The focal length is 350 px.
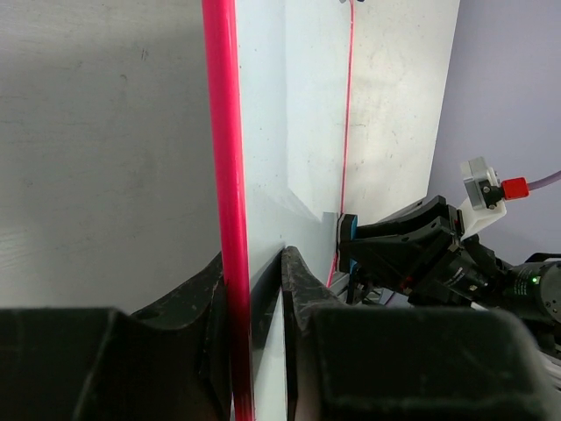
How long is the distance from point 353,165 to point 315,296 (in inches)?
15.17

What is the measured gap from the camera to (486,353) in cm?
3.2

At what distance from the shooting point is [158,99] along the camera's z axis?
0.735ft

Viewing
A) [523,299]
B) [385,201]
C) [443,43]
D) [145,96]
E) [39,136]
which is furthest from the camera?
[443,43]

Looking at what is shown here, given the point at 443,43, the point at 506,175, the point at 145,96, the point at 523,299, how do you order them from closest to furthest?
the point at 145,96, the point at 523,299, the point at 443,43, the point at 506,175

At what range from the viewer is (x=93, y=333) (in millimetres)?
32

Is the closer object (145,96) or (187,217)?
(145,96)

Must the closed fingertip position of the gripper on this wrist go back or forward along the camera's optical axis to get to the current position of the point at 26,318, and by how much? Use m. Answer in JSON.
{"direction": "back", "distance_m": 0.116}

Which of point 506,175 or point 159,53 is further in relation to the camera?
point 506,175

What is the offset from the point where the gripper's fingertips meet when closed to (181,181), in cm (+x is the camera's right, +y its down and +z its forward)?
(-6.3, -4.0, 10.3)

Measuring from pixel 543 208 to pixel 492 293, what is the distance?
433mm

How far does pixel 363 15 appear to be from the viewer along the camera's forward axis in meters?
0.388

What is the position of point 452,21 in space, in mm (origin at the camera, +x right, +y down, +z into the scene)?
(330, -354, 627)

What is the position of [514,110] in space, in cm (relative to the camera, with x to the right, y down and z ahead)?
(46.3, -19.8, 65.6)

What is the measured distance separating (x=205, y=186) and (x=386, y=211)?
1.309 ft

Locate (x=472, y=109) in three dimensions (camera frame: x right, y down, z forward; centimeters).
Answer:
(40.6, -21.4, 69.9)

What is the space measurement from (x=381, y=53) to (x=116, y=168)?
1.233 ft

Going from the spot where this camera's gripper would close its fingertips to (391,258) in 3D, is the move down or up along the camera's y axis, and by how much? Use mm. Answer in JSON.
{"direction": "down", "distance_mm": 33}

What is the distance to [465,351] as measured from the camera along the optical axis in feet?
0.103

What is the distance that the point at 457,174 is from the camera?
0.745m

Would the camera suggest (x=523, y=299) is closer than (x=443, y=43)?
Yes

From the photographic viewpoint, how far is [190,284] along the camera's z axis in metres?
0.097

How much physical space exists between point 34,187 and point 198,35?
143mm

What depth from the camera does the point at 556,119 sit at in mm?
621

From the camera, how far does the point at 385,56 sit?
0.453 metres

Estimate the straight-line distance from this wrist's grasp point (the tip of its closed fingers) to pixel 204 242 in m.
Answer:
0.145
